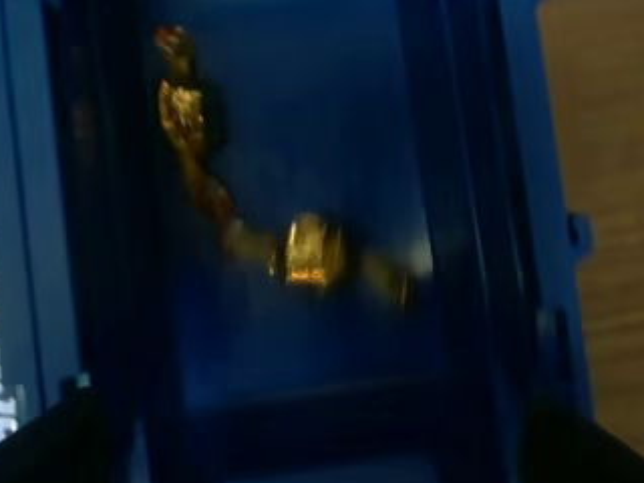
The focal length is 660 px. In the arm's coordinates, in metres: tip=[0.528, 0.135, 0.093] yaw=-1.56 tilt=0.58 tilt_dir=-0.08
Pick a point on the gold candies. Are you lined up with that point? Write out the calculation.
Gold candies: pixel (312, 252)
Going straight down, the gripper lands at: (302, 318)
Error right in the picture ≈ 0.002 m
Error up in the picture ≈ 0.020 m
Picture right, in the arm's axes = (cos(yaw), sin(yaw)) = (cos(-1.56), sin(-1.56)) = (0.011, -1.000)
Picture up, in the arm's axes = (-sin(yaw), cos(yaw)) = (1.000, 0.011)
Move = error right × picture right + error up × picture up = 0.002 × (0.011, -1.000) + 0.020 × (1.000, 0.011) = (0.020, -0.002) m
New position = tip + move = (0.528, 0.135) + (0.020, -0.002) = (0.548, 0.133) m
Distance to move = √(0.020² + (-0.002)²) = 0.02010 m
Lined up (within 0.02 m)? 0.02010 ≥ 0.02, so no
